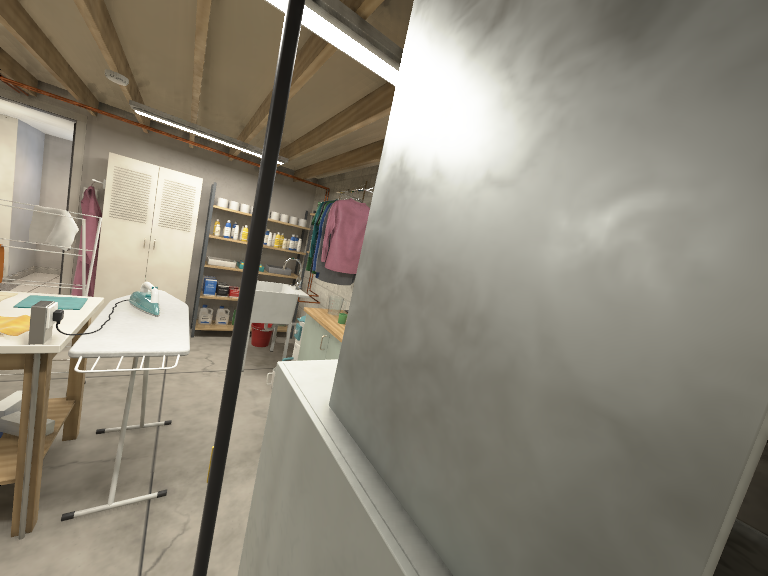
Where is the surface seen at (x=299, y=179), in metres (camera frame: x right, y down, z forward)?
(-1.071, -1.375, 3.671)

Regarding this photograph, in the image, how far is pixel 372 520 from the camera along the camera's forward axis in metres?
0.308

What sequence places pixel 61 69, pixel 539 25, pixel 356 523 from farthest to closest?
pixel 61 69 → pixel 356 523 → pixel 539 25

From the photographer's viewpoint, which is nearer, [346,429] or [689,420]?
[689,420]

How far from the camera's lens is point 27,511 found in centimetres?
121.1

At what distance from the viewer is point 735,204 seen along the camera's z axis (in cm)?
15.5

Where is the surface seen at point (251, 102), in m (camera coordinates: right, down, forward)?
(-0.967, -1.354, 2.114)

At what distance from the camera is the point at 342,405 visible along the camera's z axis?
46.2 cm

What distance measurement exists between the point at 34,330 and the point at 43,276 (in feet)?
17.139

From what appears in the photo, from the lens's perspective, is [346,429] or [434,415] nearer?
[434,415]

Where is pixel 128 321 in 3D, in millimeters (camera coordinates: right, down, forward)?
(-1264, 166, 1433)

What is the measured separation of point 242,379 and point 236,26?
265.2 cm

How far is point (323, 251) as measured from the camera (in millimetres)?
2462

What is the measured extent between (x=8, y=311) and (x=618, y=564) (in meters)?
2.152

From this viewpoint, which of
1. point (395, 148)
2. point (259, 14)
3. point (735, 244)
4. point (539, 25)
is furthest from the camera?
point (259, 14)

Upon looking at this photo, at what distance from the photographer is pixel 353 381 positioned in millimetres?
444

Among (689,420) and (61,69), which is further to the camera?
(61,69)

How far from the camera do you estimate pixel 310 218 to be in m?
4.325

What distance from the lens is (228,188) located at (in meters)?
3.668

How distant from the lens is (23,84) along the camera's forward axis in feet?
7.513

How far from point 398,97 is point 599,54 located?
0.278 m

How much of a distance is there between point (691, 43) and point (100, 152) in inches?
171.94

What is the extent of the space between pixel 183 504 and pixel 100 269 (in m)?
2.591
